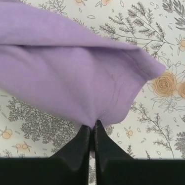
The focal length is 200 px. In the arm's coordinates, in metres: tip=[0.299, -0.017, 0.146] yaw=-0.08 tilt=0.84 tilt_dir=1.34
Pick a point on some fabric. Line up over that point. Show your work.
Fabric: pixel (45, 72)
Spot straight below the gripper: (78, 108)
Gap right in the picture: about -0.037 m
Gap up in the picture: about 0.040 m
Picture right, in the arm's axes = (cos(yaw), sin(yaw)) = (cos(-0.08), sin(-0.08)) = (0.997, -0.080)
Picture up, in the arm's axes = (-sin(yaw), cos(yaw)) = (0.080, 0.997)
Move = gap right * picture right + gap up * picture up = -0.037 * (0.997, -0.080) + 0.040 * (0.080, 0.997) = (-0.034, 0.043) m
Goal = tip + move = (0.299, -0.017) + (-0.034, 0.043) = (0.265, 0.026) m
Length of the move = sqrt((-0.034)^2 + 0.043^2) = 0.055 m
Lined up already (within 0.02 m)? 0.055 >= 0.02, so no
